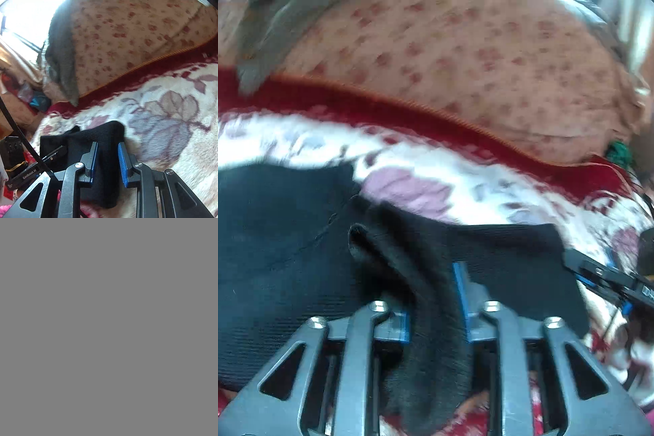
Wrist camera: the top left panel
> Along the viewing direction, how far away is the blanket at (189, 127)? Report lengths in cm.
10.4 centimeters
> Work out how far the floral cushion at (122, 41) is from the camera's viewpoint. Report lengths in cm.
33.0 centimeters
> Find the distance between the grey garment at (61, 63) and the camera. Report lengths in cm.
52.3 centimeters
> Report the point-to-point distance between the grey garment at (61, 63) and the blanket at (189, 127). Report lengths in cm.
63.5 centimeters
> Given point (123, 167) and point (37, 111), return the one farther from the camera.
point (37, 111)
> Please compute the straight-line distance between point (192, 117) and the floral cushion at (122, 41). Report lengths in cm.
34.9 centimeters
